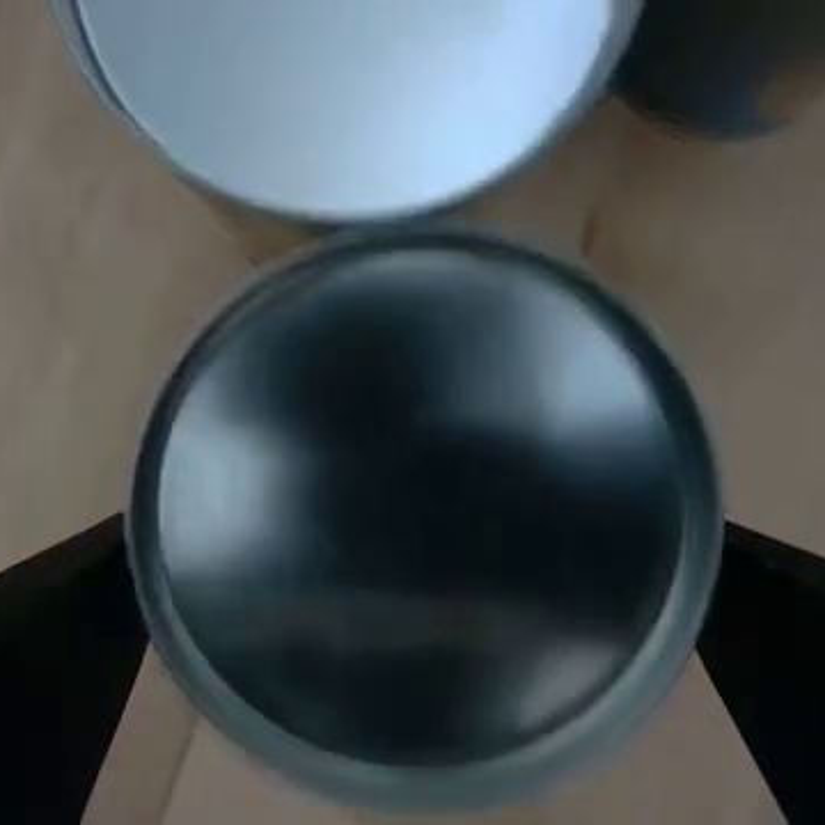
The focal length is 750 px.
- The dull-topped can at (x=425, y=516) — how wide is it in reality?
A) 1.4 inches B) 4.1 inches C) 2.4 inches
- C
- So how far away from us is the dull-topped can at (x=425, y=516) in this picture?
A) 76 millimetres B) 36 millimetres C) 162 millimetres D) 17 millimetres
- A
